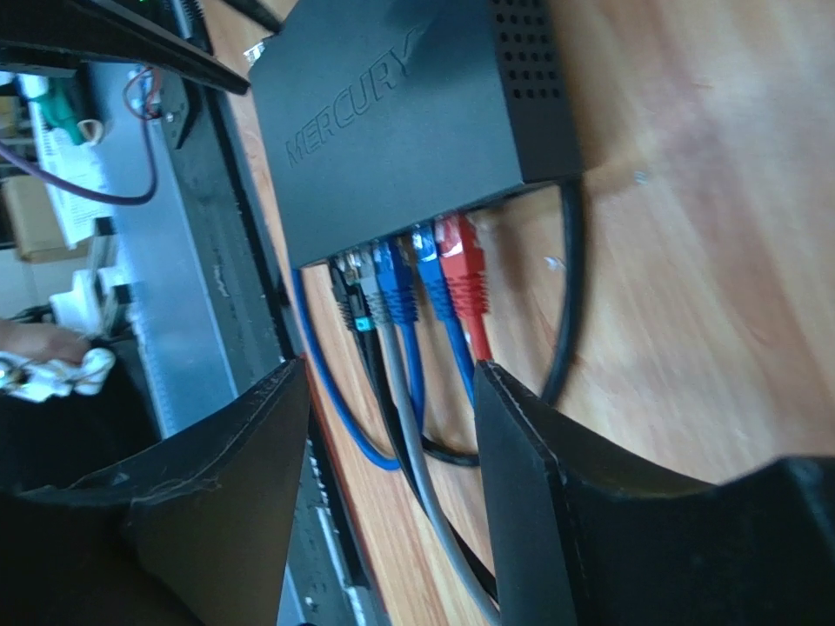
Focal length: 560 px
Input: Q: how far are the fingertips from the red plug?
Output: About 5.1 centimetres.
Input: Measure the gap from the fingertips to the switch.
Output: Distance is 8.8 centimetres.
